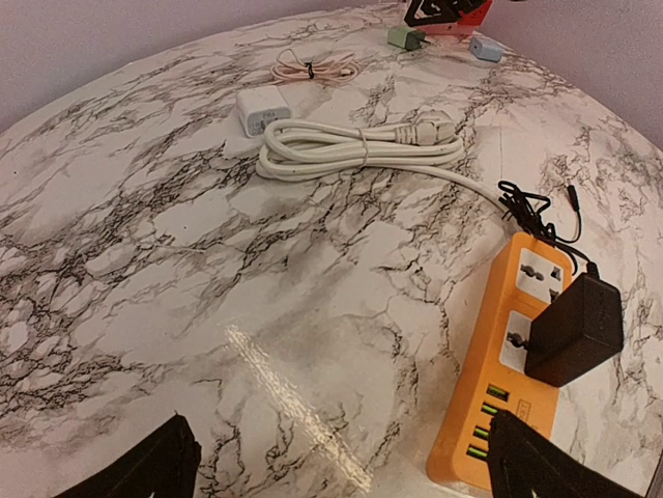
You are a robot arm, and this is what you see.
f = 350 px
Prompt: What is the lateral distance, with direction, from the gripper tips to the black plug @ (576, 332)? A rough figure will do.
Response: 10 centimeters right

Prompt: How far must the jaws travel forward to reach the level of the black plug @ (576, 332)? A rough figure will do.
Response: 3 centimeters

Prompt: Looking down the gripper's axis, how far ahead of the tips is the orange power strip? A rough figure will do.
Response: 11 centimeters

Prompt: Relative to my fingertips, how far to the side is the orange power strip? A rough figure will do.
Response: 12 centimeters right

